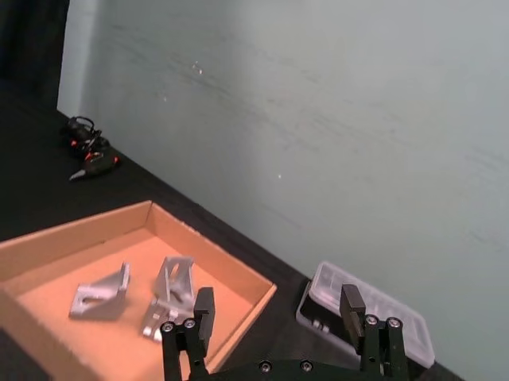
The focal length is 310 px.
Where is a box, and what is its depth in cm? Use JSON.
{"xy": [44, 263], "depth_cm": 30.1}
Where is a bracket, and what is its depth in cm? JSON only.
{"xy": [99, 301], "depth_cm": 29.3}
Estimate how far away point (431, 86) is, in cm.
59.7
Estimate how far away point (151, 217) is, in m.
0.417
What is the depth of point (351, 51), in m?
0.651
